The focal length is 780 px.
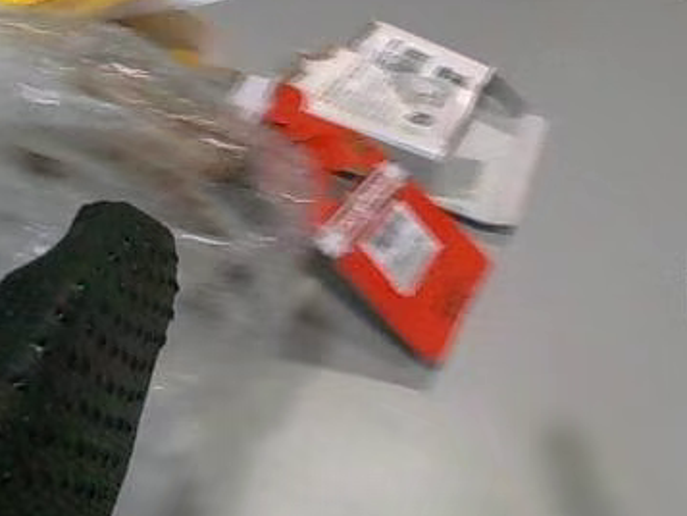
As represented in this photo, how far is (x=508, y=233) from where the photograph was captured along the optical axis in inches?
11.25

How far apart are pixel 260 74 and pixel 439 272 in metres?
0.16

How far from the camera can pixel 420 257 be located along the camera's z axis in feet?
0.74

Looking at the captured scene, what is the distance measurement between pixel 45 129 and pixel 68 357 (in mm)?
69

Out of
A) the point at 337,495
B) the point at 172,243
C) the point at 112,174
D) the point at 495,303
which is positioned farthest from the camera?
the point at 495,303

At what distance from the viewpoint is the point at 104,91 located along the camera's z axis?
133 millimetres

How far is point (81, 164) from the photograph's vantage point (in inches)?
5.25

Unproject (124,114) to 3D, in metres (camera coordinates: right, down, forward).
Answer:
(-0.037, -0.025, 0.132)

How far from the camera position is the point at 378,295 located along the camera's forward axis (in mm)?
212

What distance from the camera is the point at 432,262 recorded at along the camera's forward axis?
22.8 centimetres

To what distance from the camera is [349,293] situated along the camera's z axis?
239 mm

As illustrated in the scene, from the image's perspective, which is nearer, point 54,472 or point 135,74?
point 54,472

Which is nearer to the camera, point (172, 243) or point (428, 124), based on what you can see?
point (172, 243)

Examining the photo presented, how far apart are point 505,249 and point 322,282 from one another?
75mm

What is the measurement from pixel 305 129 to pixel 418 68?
0.10m

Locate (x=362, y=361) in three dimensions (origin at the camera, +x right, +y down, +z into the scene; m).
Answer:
(0.005, 0.028, 0.220)

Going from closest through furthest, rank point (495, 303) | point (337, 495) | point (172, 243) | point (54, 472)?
point (54, 472)
point (172, 243)
point (337, 495)
point (495, 303)

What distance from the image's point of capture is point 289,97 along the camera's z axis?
25.0 cm

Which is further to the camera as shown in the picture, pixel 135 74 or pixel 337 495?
pixel 337 495

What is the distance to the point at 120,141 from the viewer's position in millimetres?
133

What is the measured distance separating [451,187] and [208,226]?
15.3 centimetres

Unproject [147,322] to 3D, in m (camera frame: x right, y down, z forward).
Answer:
(-0.023, 0.007, 0.094)

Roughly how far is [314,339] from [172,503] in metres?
0.06
